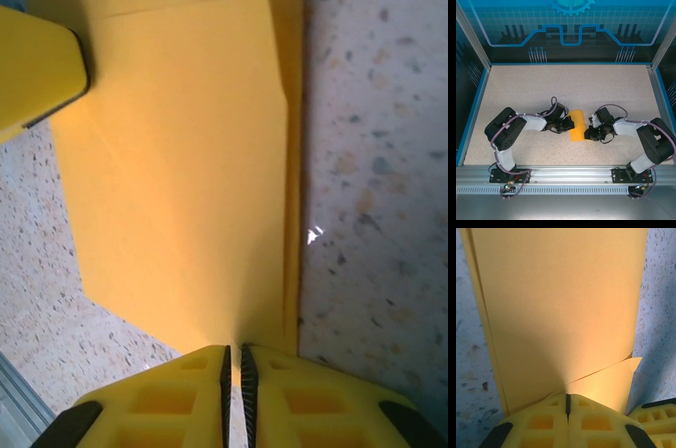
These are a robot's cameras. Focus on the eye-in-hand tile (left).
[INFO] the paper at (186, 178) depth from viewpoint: 0.09 m
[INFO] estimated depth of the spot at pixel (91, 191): 0.12 m
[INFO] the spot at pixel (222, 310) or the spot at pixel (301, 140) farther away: the spot at pixel (222, 310)
